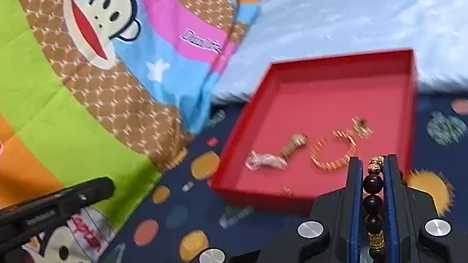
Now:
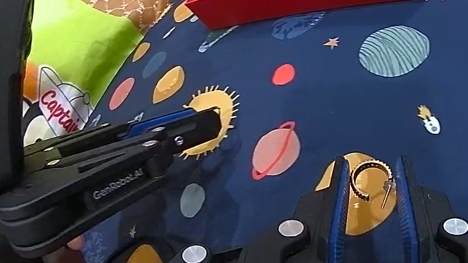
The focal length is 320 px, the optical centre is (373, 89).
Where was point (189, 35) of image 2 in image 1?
[208, 199]
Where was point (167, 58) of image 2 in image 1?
[189, 216]
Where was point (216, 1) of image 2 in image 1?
[237, 193]
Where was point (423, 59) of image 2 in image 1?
out of view
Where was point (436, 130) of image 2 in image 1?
out of view
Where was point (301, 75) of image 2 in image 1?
out of view
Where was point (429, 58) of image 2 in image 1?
out of view
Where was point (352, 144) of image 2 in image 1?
out of view
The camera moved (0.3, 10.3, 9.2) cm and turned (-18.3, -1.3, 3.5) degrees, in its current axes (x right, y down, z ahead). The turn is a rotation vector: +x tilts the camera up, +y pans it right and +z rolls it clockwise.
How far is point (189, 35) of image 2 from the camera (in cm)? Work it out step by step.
Same point in image 1: (208, 199)
Lens distortion: too large to triangulate
Depth by eye ≈ 33.0 cm
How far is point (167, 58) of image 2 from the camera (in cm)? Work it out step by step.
Same point in image 1: (189, 216)
Lens distortion: too large to triangulate
Depth by eye ≈ 31.5 cm
